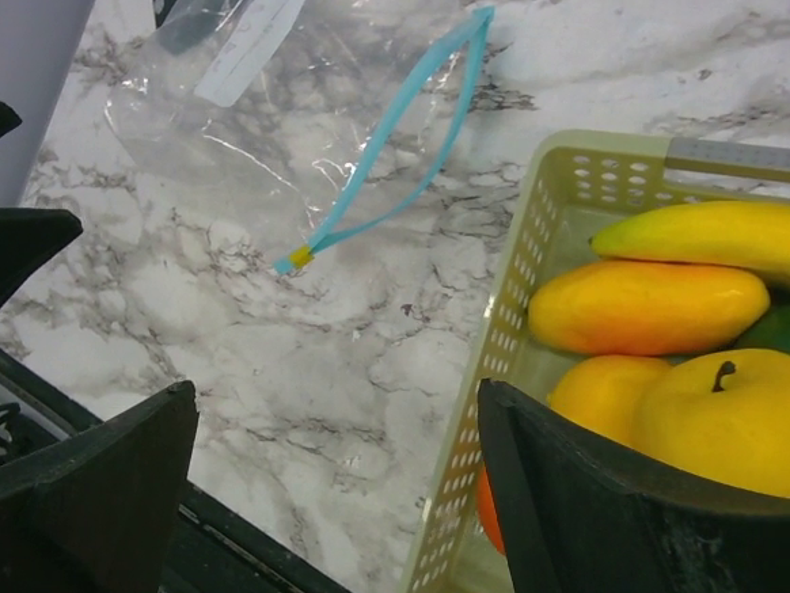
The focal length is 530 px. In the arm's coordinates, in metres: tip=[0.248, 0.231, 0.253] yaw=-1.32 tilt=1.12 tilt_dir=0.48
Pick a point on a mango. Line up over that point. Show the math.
Mango: at (616, 305)
Where the gripper would land: (504, 414)
Error right in the image ≈ 0.075 m
Error up in the image ≈ 0.053 m
Image right, in the arm's axes = (cos(yaw), sin(yaw)) = (cos(-1.32), sin(-1.32)) = (0.248, -0.969)
Image up, in the arm's axes = (-sin(yaw), cos(yaw)) = (0.969, 0.248)
Move = error right * image right + error up * image up = 0.075 * (0.248, -0.969) + 0.053 * (0.969, 0.248) = (0.070, -0.060) m
Goal = tip + move = (0.248, 0.231) + (0.070, -0.060) = (0.318, 0.171) m
Distance to move = sqrt(0.070^2 + (-0.060)^2) = 0.092 m
Lined up before the move (within 0.02 m)? 0.092 >= 0.02, so no
